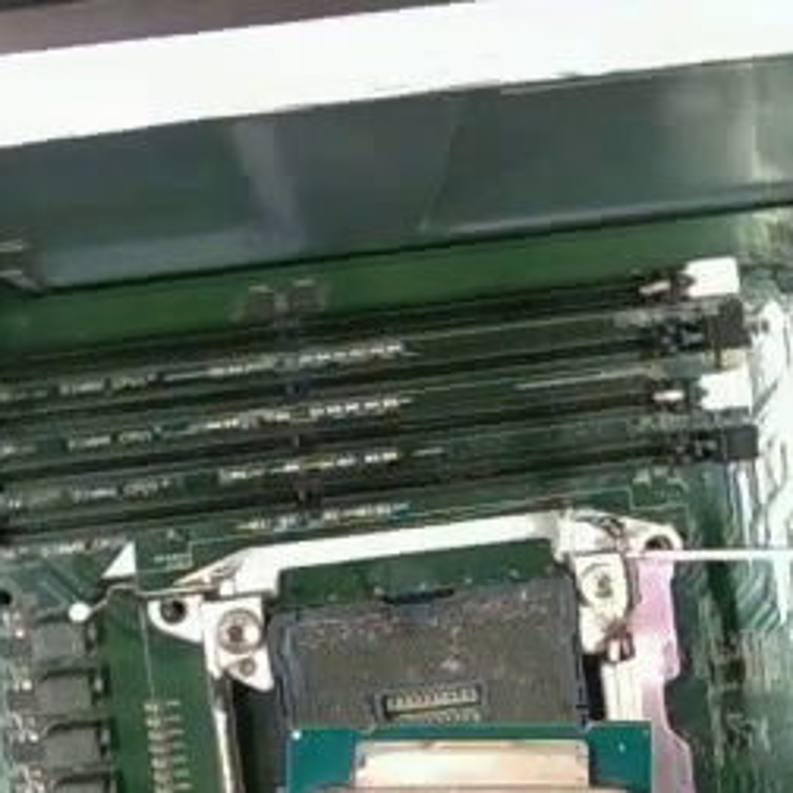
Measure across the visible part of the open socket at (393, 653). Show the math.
Actual size ~ 5.8 cm
Endpoints: (275, 660), (577, 644)
Apparent size = sqrt((577 - 275)**2 + (660 - 644)**2) = 302 px
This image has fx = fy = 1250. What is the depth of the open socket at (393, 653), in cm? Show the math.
Distance from the camera = focal length * actual size / apparent size = 1250 * 5.8 / 302 = 24.0 cm
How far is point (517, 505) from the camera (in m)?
0.241
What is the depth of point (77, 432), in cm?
23.8
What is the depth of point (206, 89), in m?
0.091
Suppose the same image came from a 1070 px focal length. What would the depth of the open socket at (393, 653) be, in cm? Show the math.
Distance from the camera = focal length * actual size / apparent size = 1070 * 5.8 / 302 = 20.5 cm
